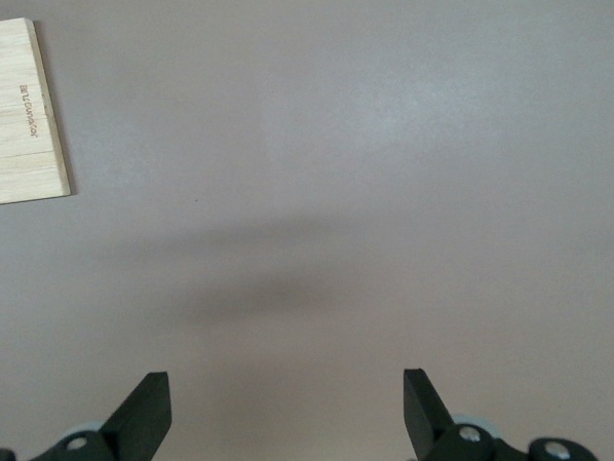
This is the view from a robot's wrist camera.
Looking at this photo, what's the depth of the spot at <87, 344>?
The spot at <87, 344> sits about 62.4 cm away.
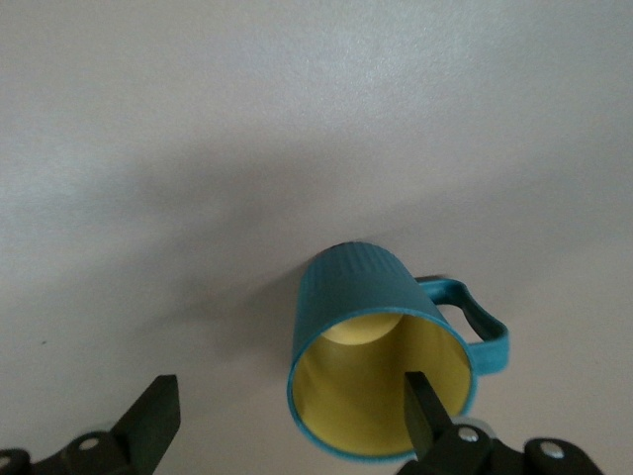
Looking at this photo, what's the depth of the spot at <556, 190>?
The spot at <556, 190> sits about 23.9 cm away.
